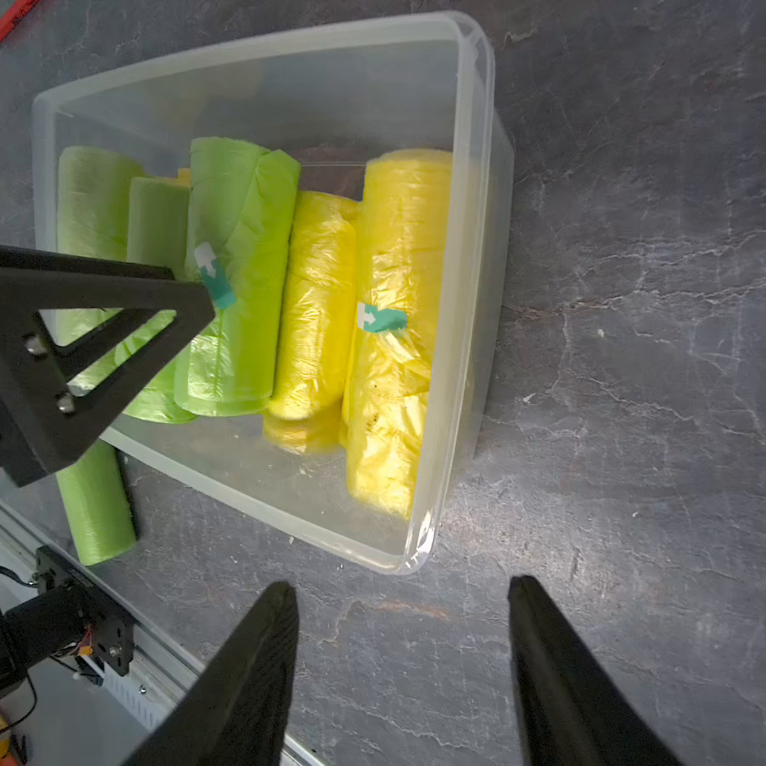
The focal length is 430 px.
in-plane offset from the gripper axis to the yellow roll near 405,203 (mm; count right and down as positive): 1, -69
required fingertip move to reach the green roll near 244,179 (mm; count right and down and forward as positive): -75, -72, 157
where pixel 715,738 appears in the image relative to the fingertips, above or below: below
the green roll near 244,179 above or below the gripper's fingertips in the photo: above
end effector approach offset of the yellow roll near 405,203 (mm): 105
